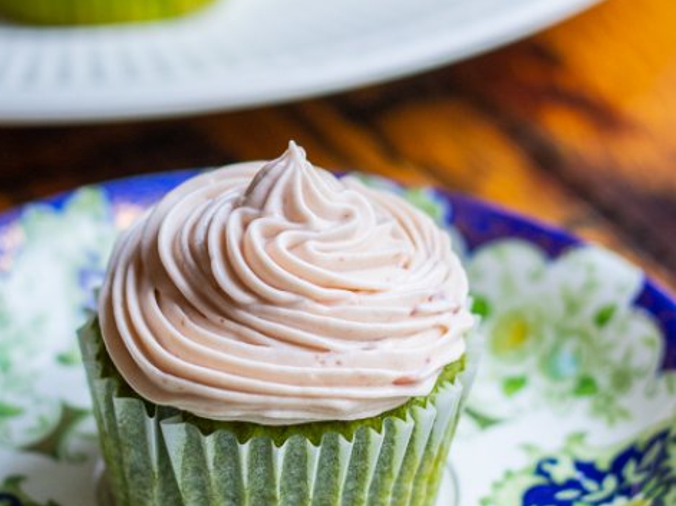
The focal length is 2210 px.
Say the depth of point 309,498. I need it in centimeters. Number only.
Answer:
38.7
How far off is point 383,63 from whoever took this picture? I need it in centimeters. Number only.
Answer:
50.5
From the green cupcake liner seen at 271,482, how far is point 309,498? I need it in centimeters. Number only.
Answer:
0.9
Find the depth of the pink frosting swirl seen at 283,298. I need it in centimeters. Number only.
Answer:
37.9
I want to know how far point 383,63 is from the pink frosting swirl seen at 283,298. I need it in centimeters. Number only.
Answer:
13.8
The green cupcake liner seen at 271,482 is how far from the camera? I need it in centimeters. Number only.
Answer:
38.3
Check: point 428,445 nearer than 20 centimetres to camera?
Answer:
no
